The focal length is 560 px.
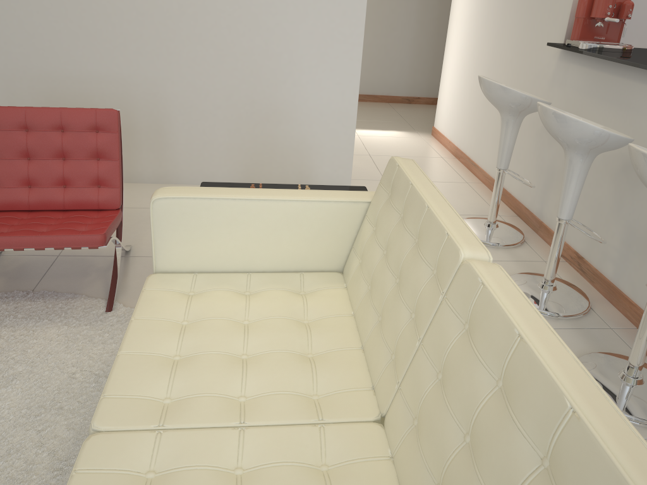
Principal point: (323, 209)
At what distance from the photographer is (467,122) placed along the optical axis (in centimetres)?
508

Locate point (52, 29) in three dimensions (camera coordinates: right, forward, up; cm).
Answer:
(-178, 369, 118)

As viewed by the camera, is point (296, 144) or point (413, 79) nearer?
point (296, 144)

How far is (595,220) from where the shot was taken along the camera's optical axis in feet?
10.2

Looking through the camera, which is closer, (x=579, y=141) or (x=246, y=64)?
(x=579, y=141)

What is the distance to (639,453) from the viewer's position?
29.4 inches

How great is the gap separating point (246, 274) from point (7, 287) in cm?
140

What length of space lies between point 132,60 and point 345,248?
8.14ft

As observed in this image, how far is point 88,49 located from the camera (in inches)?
148

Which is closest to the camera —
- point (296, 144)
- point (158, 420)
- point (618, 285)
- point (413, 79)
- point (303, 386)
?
point (158, 420)

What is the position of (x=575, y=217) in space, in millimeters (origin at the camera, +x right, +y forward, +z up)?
(1496, 3315, -48)

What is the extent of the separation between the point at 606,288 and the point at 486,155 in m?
1.88

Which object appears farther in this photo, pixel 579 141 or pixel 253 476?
pixel 579 141

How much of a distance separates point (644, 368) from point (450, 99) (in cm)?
363

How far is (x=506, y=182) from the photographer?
425cm

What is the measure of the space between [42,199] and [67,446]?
4.42 feet

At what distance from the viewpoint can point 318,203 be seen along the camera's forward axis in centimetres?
203

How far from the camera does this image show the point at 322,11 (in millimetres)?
3810

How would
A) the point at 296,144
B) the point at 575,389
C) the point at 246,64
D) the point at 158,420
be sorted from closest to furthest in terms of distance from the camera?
the point at 575,389
the point at 158,420
the point at 246,64
the point at 296,144

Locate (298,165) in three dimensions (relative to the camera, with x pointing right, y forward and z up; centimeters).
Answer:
(-19, 421, 33)

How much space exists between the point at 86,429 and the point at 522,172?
3219 mm

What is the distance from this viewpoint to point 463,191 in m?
4.44

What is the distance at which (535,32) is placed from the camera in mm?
3853
